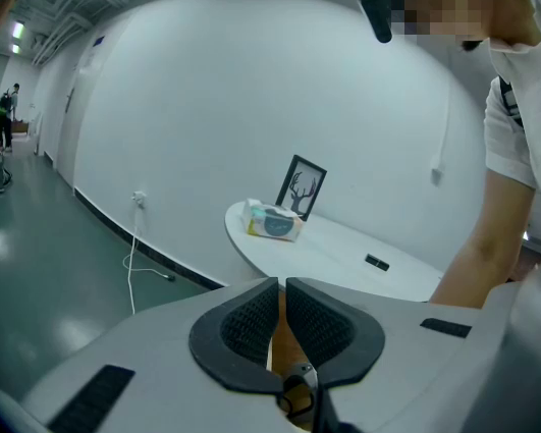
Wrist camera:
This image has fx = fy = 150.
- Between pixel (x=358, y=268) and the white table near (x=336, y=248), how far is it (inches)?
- Close to 3.9 inches.
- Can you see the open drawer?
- Nope
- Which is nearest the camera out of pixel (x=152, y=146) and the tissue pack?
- Should be the tissue pack.
